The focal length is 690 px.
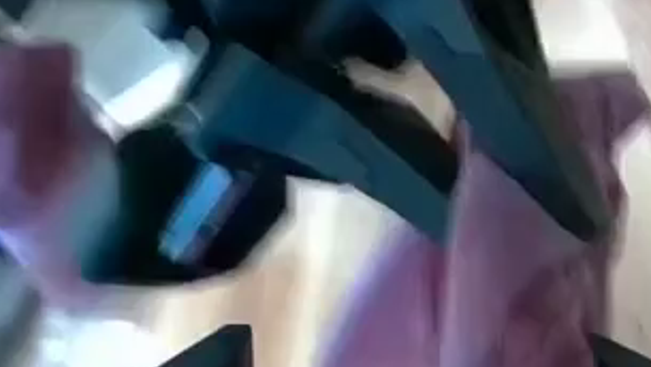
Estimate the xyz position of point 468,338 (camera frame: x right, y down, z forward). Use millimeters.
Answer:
(22, 24, 105)

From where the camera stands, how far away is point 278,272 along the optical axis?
1.298ft

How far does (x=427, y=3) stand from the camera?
0.442ft

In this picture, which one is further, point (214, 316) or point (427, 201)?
point (214, 316)

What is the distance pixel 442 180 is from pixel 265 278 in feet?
0.90

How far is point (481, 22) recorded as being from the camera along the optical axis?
0.13 m

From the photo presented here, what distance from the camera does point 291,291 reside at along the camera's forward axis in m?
0.38

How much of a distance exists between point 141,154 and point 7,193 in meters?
0.32

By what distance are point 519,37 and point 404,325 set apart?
6.0 cm

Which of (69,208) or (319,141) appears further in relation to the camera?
(69,208)

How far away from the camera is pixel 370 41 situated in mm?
152

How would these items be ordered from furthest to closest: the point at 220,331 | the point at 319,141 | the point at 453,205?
the point at 319,141 → the point at 453,205 → the point at 220,331

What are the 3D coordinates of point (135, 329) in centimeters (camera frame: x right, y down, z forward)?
(-12.7, 9.8, 46.2)

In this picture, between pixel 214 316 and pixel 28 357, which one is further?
pixel 28 357

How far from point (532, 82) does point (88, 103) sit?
411mm

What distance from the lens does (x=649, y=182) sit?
0.27 m

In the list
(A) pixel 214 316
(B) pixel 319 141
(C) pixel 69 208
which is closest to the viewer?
(B) pixel 319 141

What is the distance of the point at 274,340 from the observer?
1.177ft

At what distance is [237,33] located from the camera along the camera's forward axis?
16.2cm

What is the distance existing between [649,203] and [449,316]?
7.34 inches

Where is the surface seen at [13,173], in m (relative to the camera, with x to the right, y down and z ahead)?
(-0.200, -0.005, 0.455)

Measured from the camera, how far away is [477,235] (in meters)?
0.12

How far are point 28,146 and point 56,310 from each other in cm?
16.7
